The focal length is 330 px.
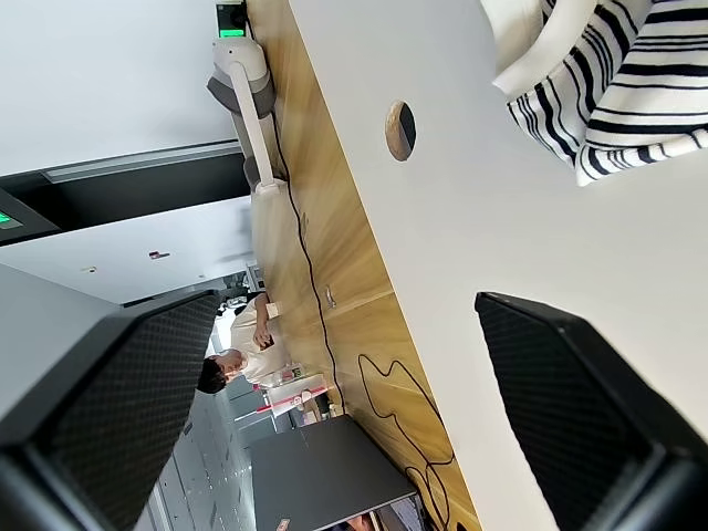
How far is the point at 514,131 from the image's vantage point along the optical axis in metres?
0.197

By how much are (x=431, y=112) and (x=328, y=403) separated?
2.984ft

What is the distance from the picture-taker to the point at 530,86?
0.180 m

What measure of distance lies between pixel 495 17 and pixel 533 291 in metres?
0.161

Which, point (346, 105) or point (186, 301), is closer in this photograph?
point (186, 301)

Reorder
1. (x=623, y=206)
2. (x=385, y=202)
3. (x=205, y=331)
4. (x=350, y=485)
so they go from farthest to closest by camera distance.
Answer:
(x=350, y=485) > (x=385, y=202) > (x=623, y=206) > (x=205, y=331)

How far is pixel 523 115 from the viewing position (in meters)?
0.185

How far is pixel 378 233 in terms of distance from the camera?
1.304 ft

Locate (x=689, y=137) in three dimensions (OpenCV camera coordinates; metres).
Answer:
(0.124, -0.054, 0.123)

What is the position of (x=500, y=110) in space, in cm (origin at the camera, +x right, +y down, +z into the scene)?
(8.7, -10.4, 20.1)

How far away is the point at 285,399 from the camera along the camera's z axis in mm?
915

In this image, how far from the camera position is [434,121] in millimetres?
256

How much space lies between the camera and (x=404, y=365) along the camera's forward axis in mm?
441

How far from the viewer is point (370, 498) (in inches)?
19.64

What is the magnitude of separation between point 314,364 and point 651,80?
104.0cm

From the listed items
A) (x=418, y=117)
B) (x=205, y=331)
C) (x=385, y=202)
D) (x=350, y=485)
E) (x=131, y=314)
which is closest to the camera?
(x=131, y=314)

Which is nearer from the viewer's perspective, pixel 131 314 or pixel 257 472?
pixel 131 314

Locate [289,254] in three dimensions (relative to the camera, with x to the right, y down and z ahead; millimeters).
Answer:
(-191, -82, 954)

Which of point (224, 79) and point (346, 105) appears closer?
point (346, 105)

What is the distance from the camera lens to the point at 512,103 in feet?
0.625

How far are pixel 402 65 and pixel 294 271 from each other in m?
0.727

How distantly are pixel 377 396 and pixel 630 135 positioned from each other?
517 mm

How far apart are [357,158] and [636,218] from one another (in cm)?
29.5
